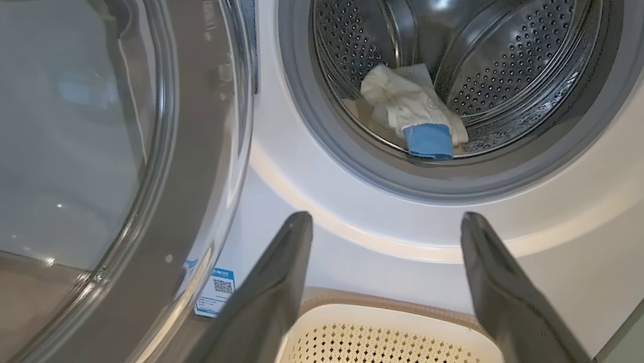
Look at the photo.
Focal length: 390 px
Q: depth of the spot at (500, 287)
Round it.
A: 7 centimetres
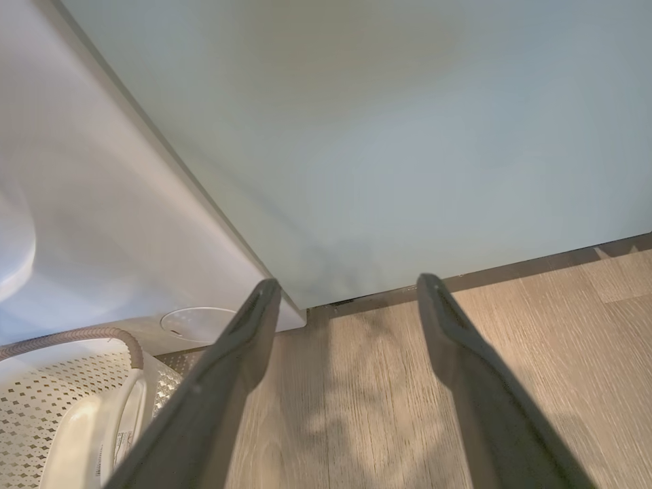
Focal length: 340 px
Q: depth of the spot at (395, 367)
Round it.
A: 41 centimetres
